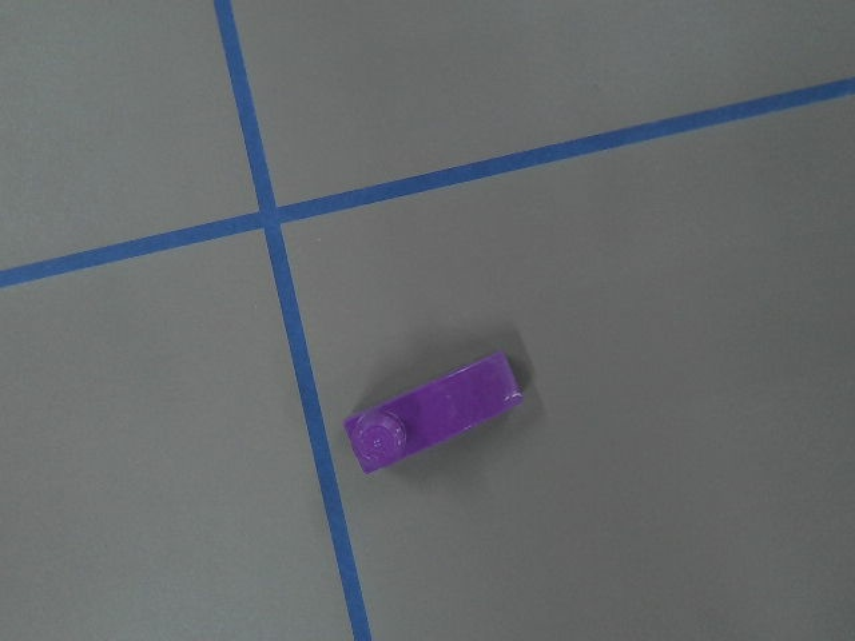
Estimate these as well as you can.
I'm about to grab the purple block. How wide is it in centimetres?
3.0

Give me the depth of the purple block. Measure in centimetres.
31.8

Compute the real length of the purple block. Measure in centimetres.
9.3

